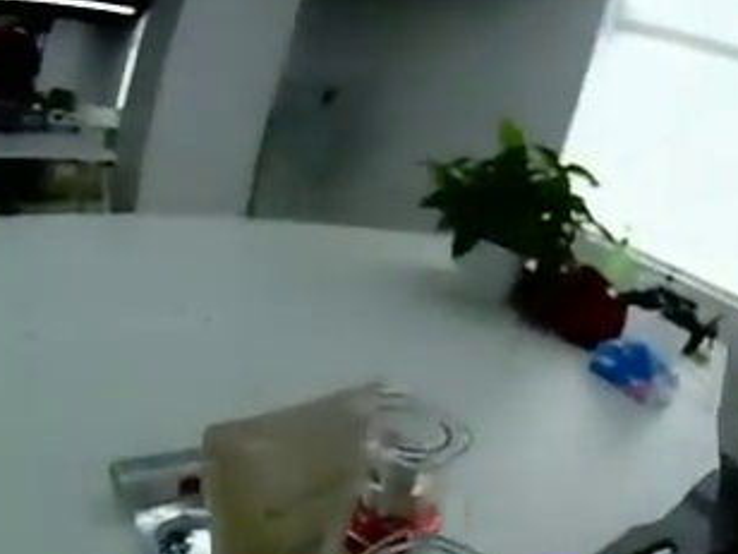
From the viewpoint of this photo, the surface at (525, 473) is 44.2 centimetres away.
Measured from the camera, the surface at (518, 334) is 87.2 centimetres away.
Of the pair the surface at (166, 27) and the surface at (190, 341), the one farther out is the surface at (166, 27).
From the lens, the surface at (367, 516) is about 15.8 centimetres away.
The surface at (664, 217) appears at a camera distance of 193.2 centimetres.
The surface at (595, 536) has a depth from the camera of 36.1 centimetres.
